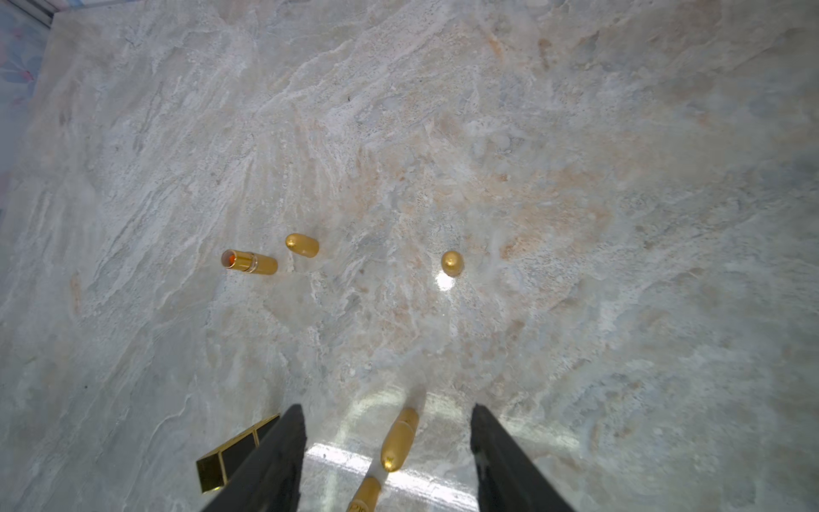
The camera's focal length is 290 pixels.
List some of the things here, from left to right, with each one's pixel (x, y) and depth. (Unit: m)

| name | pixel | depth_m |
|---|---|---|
| black gold box | [216, 468] | 0.214 |
| gold lipstick cap | [301, 244] | 0.272 |
| gold lipstick cap | [396, 445] | 0.195 |
| gold lipstick cap | [452, 262] | 0.229 |

